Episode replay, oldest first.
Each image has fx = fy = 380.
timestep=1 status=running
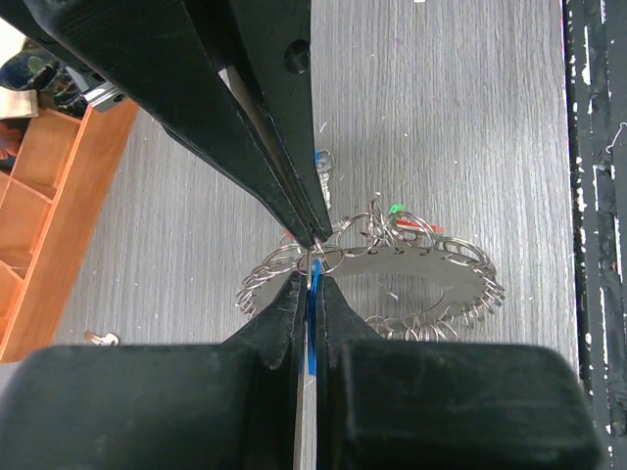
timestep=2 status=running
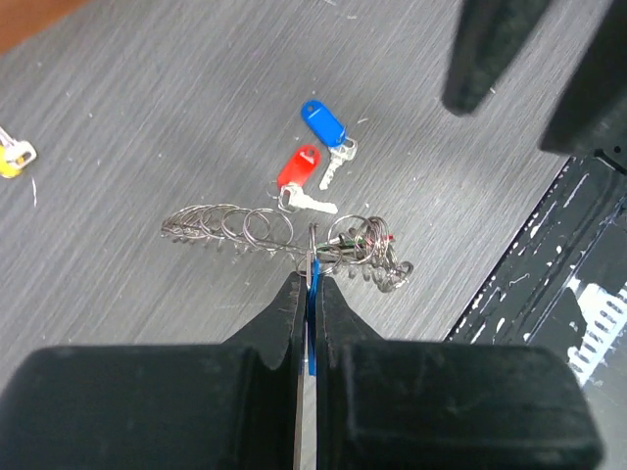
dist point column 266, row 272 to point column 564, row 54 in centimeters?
34.4 centimeters
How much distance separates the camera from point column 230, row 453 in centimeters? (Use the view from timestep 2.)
3.1 centimeters
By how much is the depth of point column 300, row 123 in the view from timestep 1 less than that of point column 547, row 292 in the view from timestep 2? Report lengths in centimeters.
23.6 centimeters
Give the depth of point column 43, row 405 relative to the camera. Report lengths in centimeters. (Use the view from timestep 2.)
3.1 centimeters
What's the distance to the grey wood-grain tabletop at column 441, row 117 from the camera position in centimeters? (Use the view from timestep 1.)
28.7 centimeters
